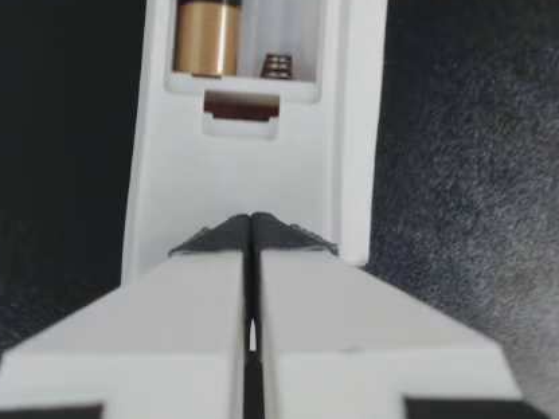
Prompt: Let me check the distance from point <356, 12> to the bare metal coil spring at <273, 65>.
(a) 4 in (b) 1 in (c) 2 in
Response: (b)

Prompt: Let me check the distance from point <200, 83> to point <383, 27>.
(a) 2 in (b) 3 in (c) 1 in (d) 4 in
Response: (a)

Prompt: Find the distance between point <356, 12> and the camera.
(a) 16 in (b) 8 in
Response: (b)

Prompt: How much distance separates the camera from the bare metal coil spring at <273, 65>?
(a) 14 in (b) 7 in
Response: (b)

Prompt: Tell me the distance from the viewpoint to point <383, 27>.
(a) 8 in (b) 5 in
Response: (a)

